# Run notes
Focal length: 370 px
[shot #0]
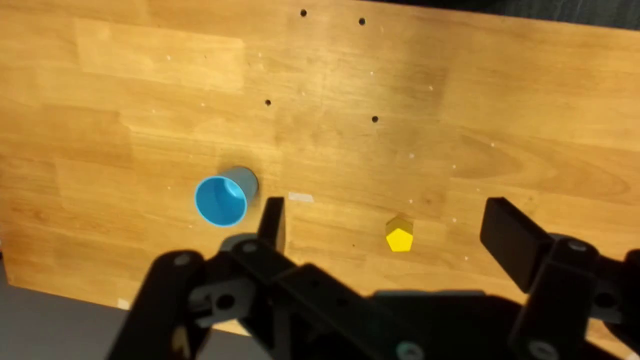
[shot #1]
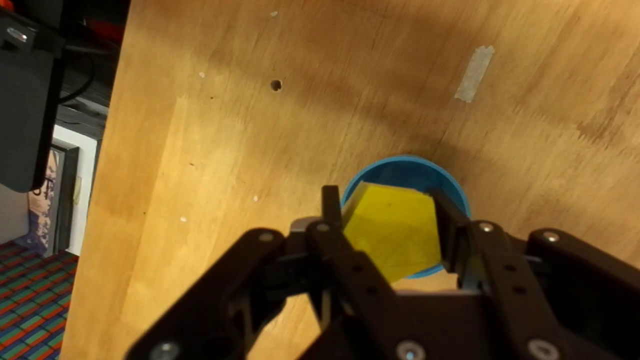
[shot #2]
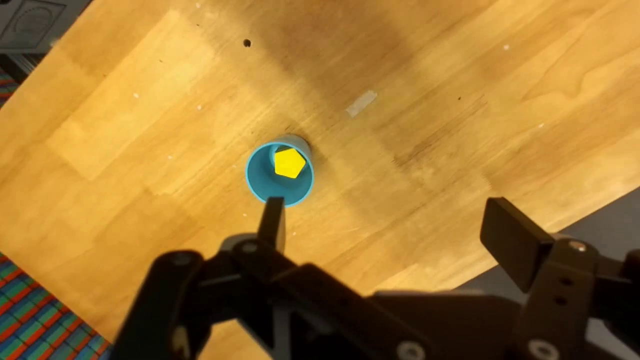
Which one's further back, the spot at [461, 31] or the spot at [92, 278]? The spot at [92, 278].
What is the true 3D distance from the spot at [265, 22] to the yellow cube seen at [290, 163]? ~6.7 inches
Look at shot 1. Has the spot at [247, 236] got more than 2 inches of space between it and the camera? Yes
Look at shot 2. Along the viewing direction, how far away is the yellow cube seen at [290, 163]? Its depth is about 18.1 inches.
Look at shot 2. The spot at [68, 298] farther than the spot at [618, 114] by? 6.1 inches farther.
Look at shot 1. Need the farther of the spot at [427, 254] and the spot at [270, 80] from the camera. The spot at [270, 80] is the farther one.
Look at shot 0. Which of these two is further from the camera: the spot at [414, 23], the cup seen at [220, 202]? The cup seen at [220, 202] lies farther out.
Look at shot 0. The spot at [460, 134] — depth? It's about 19.8 inches away.
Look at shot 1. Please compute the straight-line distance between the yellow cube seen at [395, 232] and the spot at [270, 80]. 8.3 inches or so.
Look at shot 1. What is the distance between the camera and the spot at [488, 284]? About 3.6 inches.
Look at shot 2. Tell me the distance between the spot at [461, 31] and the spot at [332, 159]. They're about 8.5 inches apart.
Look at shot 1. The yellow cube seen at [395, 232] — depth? Maybe 5.9 inches.
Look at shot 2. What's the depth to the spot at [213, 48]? 17.7 inches from the camera.
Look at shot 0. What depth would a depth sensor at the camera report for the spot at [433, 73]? I'd estimate 18.9 inches.
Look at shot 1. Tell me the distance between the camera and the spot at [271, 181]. Estimated at 13.1 inches.
